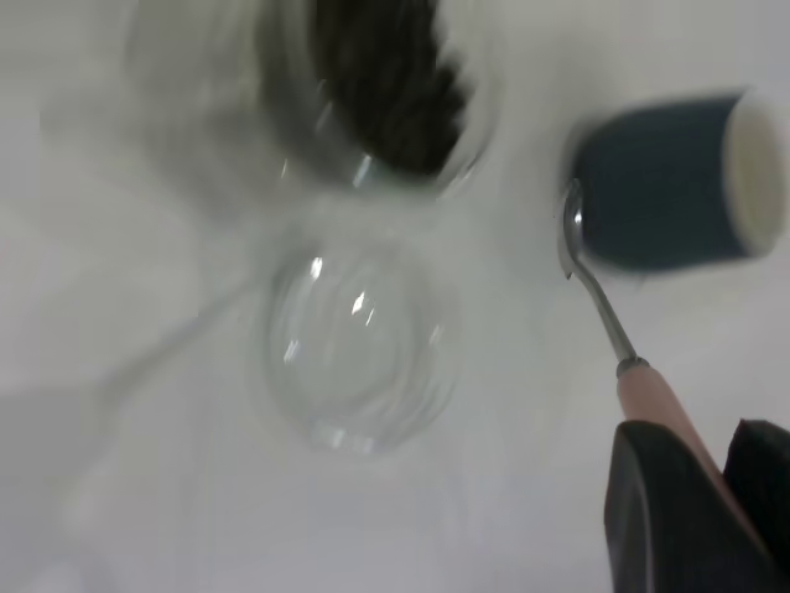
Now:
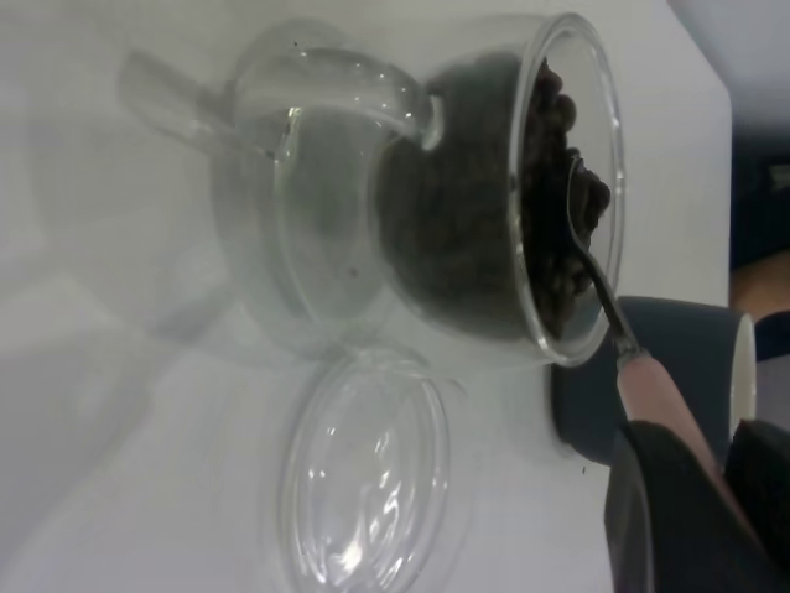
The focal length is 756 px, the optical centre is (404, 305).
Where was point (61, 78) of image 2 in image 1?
out of view
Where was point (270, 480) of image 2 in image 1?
[259, 372]
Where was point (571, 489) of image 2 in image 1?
[625, 310]
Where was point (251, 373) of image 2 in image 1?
[216, 298]
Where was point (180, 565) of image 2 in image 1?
[195, 444]
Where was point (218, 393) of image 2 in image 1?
[189, 320]
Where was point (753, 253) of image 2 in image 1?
out of view
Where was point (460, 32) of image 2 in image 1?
out of view
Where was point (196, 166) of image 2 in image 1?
[112, 161]
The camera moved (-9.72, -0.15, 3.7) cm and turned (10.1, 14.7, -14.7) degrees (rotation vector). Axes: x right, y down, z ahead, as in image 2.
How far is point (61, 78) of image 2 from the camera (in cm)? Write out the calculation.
In image 1: out of view, so can't triangulate
Depth: about 16.3 cm
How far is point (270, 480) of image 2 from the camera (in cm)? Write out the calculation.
In image 1: (259, 372)
Lens distortion: small
With the camera's turn undone = (259, 372) rotated by (-10.1, -14.7, 14.7) degrees = (4, 450)
Shift in x = 4 - 270 = -266 px
Pixels from centre = 4 - 404 = -400 px
Depth = (focal length * move right - pixels from centre * move ahead) / shift = (756 * (-9.72) - (-400) * 3.7) / (-266) = (-7348.32 - (-1480)) / (-266) = -5868.32 / (-266) = 22.1 cm
